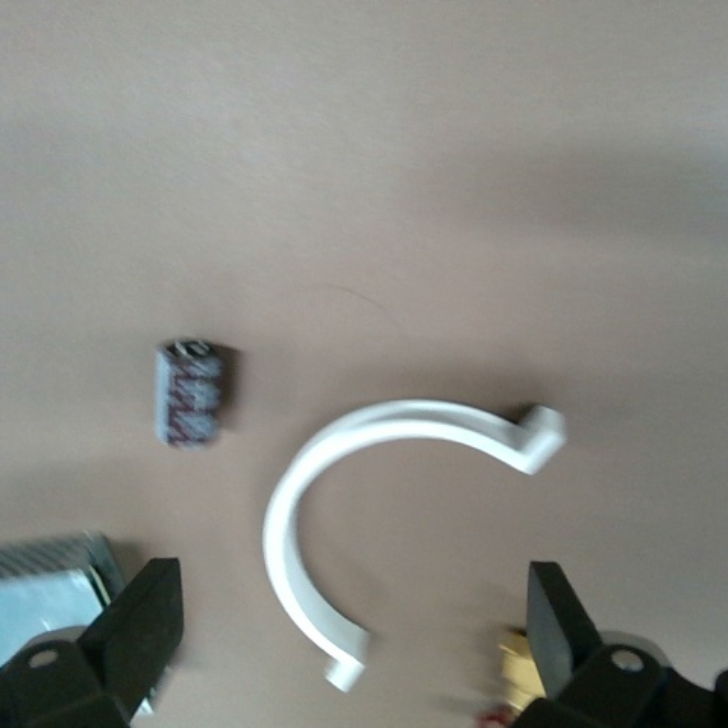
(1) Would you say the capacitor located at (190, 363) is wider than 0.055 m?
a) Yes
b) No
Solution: b
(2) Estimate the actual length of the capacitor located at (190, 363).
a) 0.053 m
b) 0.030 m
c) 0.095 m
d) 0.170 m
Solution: a
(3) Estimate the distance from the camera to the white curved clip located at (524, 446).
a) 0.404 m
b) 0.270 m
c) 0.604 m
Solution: b
